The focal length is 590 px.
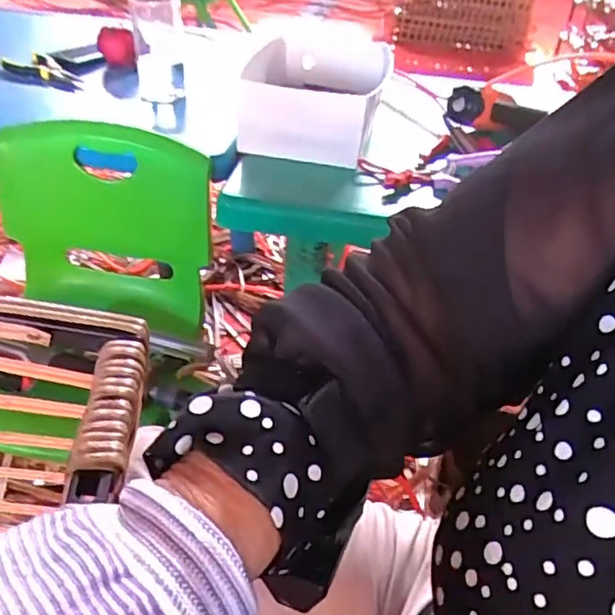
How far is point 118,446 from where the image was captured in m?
0.251

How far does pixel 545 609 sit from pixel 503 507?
40 millimetres

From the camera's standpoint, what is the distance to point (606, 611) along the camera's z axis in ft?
0.553

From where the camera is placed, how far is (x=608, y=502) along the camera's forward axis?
0.177m

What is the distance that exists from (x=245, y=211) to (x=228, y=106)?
0.157 meters

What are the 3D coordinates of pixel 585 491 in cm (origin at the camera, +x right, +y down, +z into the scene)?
(8.7, 5.8, 18.5)

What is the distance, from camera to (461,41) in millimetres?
2500

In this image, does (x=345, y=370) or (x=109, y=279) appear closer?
(x=345, y=370)

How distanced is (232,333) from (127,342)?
0.949 meters

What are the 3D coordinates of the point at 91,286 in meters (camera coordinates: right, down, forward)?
(-0.316, -0.031, 0.863)

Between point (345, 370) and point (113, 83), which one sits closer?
point (345, 370)

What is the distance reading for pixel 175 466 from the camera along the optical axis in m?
0.224

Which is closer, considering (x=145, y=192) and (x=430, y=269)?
(x=430, y=269)

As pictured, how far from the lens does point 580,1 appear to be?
245.0cm

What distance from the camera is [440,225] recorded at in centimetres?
27.4

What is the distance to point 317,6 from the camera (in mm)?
2482

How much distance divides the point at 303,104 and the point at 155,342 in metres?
0.354

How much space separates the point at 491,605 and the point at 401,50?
8.281 feet

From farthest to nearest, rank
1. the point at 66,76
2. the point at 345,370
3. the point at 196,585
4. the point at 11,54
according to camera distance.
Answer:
the point at 11,54
the point at 66,76
the point at 345,370
the point at 196,585

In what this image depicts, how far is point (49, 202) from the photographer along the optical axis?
31.56 inches

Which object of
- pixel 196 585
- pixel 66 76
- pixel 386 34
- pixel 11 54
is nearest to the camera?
pixel 196 585

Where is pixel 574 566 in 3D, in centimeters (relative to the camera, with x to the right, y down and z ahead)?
(8.2, 7.9, 18.0)

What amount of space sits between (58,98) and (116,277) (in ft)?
0.953
